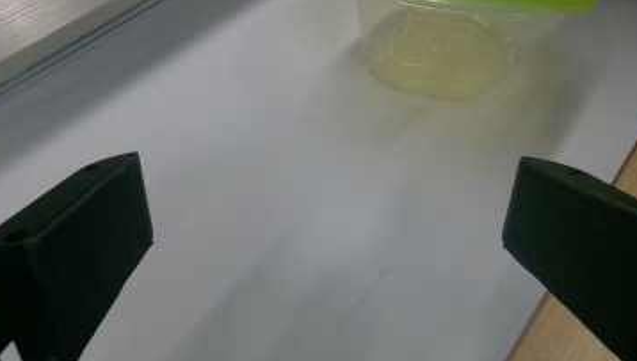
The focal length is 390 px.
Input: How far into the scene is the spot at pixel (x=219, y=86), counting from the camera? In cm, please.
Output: about 18.6 cm
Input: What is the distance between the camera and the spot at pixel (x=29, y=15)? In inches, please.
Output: about 7.6 in
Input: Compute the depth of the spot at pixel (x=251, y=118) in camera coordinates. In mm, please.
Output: about 175 mm
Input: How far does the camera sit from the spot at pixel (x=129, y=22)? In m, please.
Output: about 0.212 m
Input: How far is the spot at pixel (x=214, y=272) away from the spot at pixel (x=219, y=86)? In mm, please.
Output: about 94 mm
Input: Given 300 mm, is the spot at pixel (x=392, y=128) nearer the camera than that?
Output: yes
